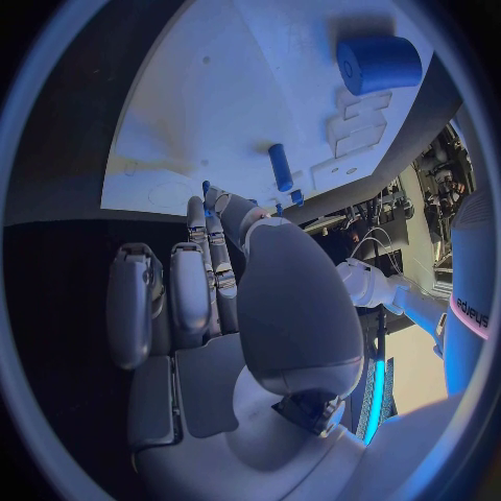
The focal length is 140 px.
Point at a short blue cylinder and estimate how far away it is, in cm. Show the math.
Pixel: (277, 156)
Endpoints: (274, 144), (286, 190)
Span in the image = √((286 - 274)² + (190 - 144)²) = 48 px
Physical span ≈ 4.3 cm
Distance from the camera = focal length × physical span / span in the image = 140 × 4.3 / 48 = 12.5 cm
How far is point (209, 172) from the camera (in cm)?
16.2
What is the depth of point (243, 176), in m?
0.192
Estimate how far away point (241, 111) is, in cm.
9.6
